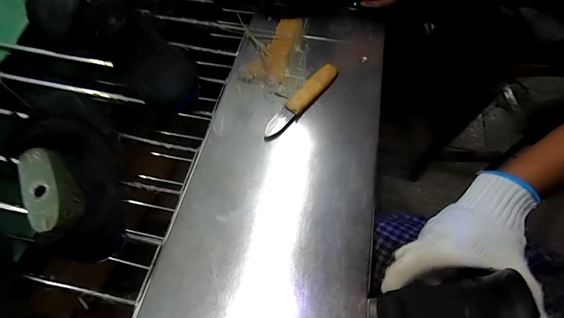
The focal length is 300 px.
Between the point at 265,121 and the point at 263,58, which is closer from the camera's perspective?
the point at 265,121

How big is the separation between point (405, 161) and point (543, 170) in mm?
865

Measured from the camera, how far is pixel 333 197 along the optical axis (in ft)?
1.21

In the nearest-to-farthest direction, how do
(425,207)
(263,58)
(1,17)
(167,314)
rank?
(167,314)
(263,58)
(1,17)
(425,207)

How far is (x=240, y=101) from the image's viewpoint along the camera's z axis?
448 millimetres

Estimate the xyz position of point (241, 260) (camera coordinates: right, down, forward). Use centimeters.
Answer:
(-4.6, 11.5, 33.7)

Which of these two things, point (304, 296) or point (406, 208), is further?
point (406, 208)

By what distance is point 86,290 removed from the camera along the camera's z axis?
0.35 m

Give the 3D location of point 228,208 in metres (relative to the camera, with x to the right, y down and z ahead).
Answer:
(-0.066, 0.060, 0.363)

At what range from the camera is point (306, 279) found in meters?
0.32

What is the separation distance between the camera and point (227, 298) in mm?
318

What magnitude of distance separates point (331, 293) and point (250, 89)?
306 mm

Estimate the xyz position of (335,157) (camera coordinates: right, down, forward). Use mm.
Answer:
(72, -2, 397)

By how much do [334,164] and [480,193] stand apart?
0.555 feet

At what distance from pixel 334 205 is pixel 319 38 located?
0.992 ft

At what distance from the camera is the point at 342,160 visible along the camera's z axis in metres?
0.40

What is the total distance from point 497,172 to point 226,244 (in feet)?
1.05

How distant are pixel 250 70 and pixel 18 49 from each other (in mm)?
453

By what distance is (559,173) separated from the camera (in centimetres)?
32.4

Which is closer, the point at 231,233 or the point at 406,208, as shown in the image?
the point at 231,233

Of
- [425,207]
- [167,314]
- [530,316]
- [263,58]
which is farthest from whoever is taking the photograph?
[425,207]

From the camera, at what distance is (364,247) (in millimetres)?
338

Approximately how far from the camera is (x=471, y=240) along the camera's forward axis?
0.31 meters
